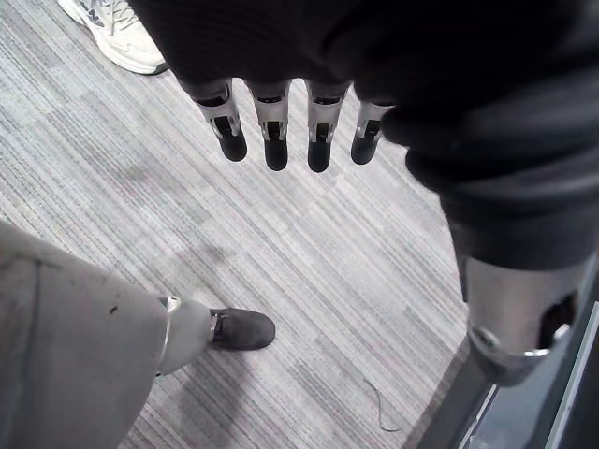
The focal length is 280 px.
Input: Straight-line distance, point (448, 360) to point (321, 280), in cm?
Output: 33.3 cm.
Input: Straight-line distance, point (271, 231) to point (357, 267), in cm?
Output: 20.3 cm.
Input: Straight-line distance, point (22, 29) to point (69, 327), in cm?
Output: 78.0 cm.
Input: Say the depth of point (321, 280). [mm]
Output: 596 mm.
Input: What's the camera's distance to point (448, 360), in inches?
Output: 24.5 in.
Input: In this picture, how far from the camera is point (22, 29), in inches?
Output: 22.3 in.
